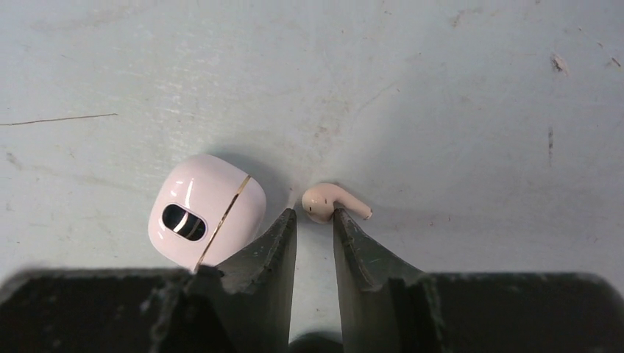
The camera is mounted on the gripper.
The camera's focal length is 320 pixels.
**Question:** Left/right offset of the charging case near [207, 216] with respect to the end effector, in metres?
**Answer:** 0.043 metres to the left

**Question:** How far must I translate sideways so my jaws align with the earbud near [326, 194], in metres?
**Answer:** 0.006 metres to the right

